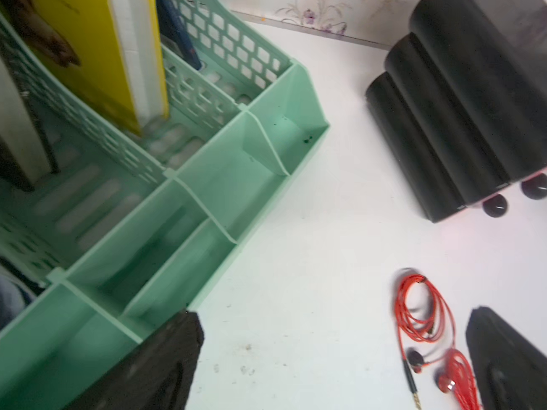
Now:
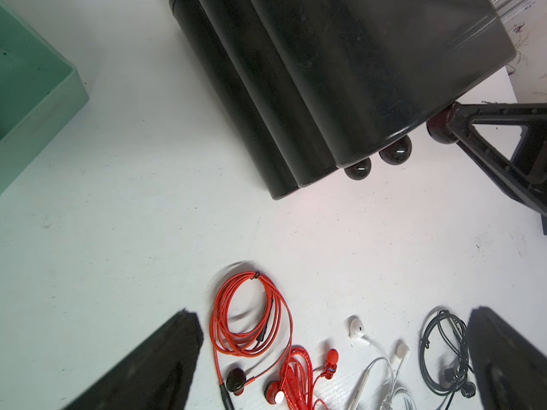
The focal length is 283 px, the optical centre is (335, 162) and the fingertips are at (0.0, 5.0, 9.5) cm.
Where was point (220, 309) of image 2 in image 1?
[400, 300]
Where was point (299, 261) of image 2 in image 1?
[452, 277]
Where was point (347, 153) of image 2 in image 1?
[520, 169]
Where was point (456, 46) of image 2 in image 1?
out of view
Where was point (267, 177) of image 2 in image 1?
[428, 204]
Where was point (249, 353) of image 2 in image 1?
[424, 340]
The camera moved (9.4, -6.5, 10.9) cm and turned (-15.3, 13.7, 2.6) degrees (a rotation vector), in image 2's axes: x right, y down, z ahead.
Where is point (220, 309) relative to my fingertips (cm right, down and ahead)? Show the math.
Match in image 1: (400, 300)
Lens distortion: small
With the camera's turn undone = (400, 300) rotated by (15.3, -13.7, -2.6) degrees = (332, 212)
Shift in x = 332 - 220 = 112 px
Pixels from centre = 332 - 335 = -3 px
Depth = (focal length * move right - pixels from centre * move ahead) / shift = (283 * 9.4 - (-3) * 10.9) / 112 = (2660.2 - (-32.7)) / 112 = 2692.9 / 112 = 24.0 cm
Right of the camera: about -9.8 cm
Down from the camera: about 11.7 cm
From the fingertips = (right, down, depth) - fingertips = (-9.8, 11.7, 24.0) - (0.0, 5.0, 9.5) = (-9.8, 6.7, 14.5) cm
Between the fingers? no
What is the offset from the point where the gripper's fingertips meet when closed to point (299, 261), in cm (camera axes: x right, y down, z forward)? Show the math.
Match in image 1: (452, 277)
Lens distortion: small
With the camera's turn undone = (452, 277) rotated by (15.3, -13.7, -2.6) degrees = (376, 188)
Shift in x = 376 - 299 = 77 px
Pixels from centre = 376 - 335 = 41 px
Depth = (focal length * move right - pixels from centre * move ahead) / shift = (283 * 9.4 - 41 * 10.9) / 77 = (2660.2 - 446.9) / 77 = 2213.3 / 77 = 28.7 cm
Right of the camera: about -3.7 cm
Down from the camera: about 9.4 cm
From the fingertips = (right, down, depth) - fingertips = (-3.7, 9.4, 28.7) - (0.0, 5.0, 9.5) = (-3.7, 4.4, 19.2) cm
Between the fingers? no
